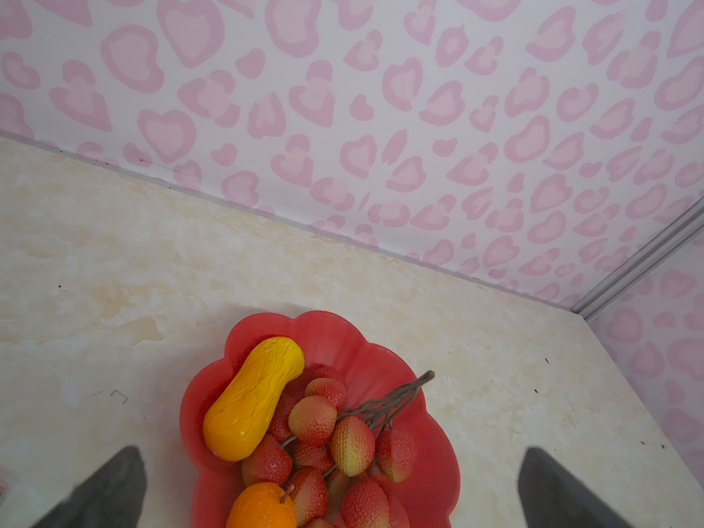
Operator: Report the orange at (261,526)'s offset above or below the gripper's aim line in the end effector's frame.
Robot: 7.0 inches down.
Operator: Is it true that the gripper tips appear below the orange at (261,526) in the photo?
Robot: Nope.
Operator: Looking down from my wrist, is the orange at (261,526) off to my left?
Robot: Yep.
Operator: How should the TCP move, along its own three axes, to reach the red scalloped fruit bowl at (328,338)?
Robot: 0.2 inches right, 6.9 inches down, 10.6 inches forward.
